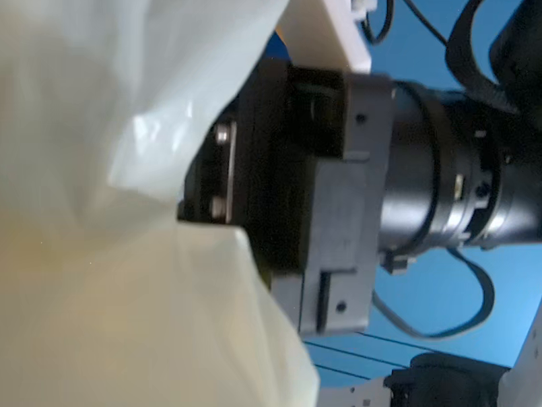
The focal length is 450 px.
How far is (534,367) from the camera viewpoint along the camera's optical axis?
0.269 metres

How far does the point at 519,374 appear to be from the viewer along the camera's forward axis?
0.992 ft

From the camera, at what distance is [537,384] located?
0.869ft

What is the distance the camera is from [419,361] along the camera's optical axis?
16.40 inches

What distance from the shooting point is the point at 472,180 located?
5.98 inches

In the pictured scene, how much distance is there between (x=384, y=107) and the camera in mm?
111

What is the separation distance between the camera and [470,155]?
0.153m

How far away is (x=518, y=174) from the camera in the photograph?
15.6 centimetres

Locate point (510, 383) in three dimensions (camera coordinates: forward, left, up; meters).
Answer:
(0.320, -0.160, -0.111)

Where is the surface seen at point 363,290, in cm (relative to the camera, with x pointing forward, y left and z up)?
(12.7, -2.5, -2.2)

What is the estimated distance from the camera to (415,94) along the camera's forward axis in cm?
15.7
